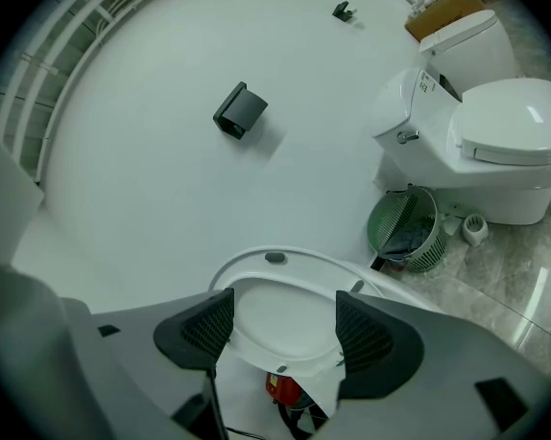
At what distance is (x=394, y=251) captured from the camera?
512 mm

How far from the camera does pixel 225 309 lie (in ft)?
0.257

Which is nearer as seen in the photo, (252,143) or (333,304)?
(333,304)

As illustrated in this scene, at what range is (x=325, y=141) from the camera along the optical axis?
57.5 centimetres

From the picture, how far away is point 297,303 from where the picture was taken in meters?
0.315

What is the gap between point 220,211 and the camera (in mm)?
582

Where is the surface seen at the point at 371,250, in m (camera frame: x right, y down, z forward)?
(0.540, 0.173, 0.712)

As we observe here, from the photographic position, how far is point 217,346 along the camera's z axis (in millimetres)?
66

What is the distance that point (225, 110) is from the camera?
0.418 m

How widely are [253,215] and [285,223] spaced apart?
5.53 inches

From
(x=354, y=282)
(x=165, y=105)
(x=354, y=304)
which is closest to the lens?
(x=354, y=304)

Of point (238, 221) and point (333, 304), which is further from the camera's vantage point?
point (238, 221)

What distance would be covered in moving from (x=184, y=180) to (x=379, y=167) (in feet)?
3.031

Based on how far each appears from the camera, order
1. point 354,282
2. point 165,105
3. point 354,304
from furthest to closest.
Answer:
point 165,105 → point 354,282 → point 354,304

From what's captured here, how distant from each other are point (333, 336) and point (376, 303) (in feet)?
1.242

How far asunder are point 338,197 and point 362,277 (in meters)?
0.431

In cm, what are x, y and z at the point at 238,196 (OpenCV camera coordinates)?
(-15.1, -9.8, 58.0)

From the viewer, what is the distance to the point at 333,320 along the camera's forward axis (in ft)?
1.010

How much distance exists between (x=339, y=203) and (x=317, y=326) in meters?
0.512

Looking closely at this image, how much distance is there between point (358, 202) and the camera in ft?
2.120

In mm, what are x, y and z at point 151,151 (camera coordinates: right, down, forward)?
(-550, -300, 495)

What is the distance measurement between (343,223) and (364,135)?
1.496 feet

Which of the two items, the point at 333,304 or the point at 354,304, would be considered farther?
the point at 333,304
